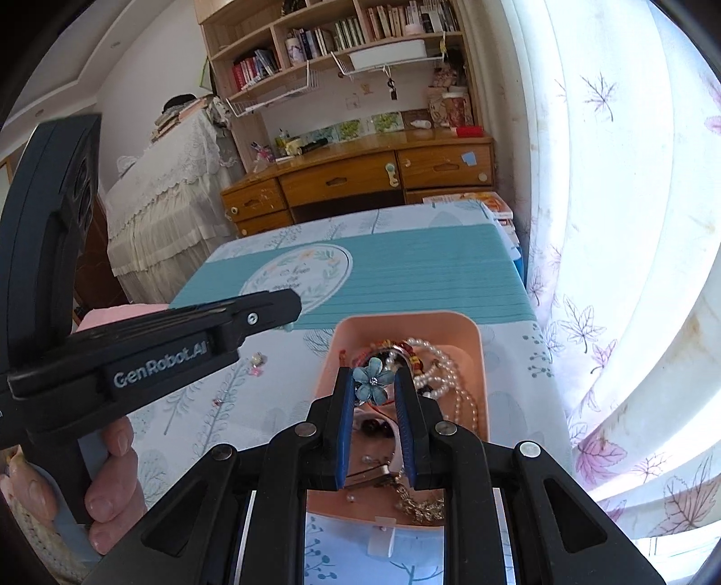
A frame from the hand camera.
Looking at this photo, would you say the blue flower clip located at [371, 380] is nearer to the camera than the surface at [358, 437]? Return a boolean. true
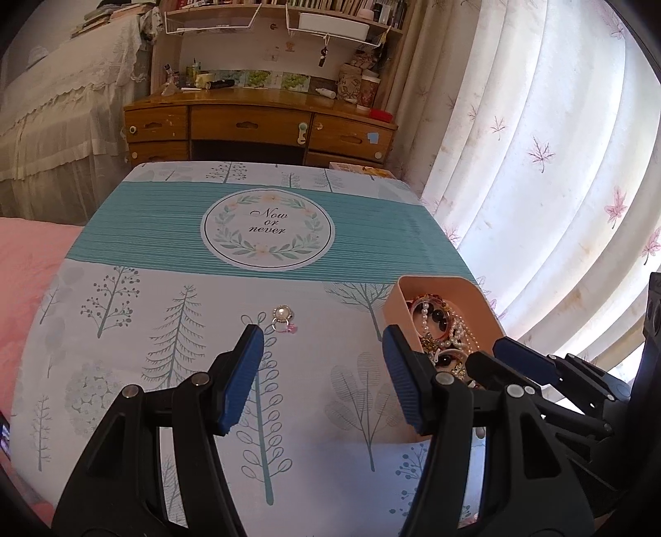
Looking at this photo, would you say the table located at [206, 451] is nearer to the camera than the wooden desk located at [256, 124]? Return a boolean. true
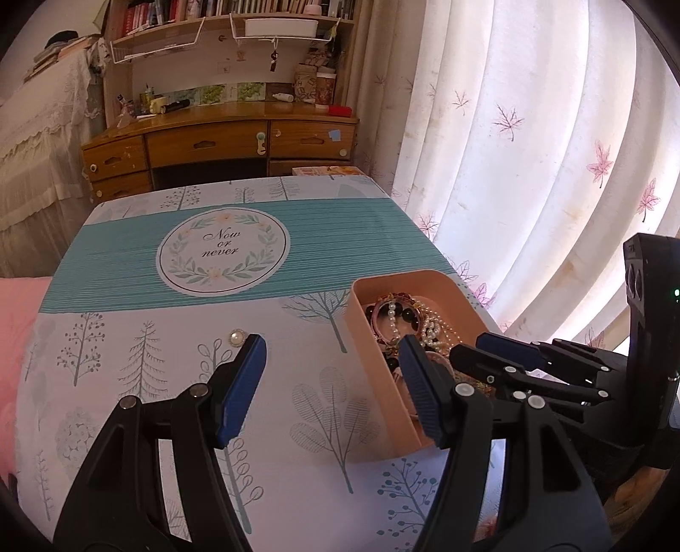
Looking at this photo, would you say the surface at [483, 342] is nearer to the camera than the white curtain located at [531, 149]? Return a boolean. true
